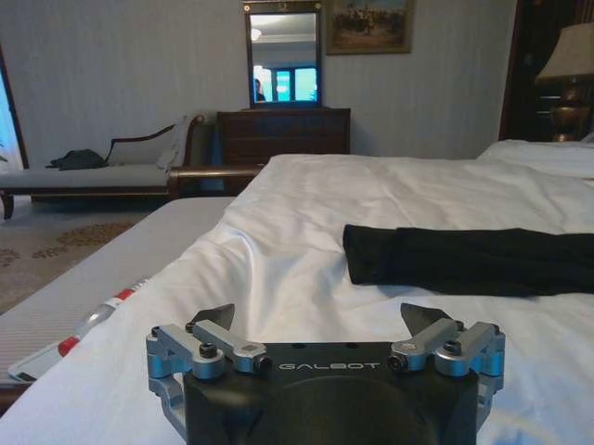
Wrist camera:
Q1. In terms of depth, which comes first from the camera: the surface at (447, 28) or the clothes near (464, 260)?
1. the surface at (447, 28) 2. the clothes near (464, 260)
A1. 2. the clothes near (464, 260)

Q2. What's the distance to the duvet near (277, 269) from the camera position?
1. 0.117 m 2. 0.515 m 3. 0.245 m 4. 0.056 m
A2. 2. 0.515 m

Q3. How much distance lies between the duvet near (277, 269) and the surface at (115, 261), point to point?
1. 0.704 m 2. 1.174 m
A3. 1. 0.704 m

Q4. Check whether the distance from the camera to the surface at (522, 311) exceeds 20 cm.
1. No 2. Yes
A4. 2. Yes

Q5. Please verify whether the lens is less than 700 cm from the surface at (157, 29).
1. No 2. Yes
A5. 2. Yes

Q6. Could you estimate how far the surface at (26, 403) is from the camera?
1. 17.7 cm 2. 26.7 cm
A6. 2. 26.7 cm

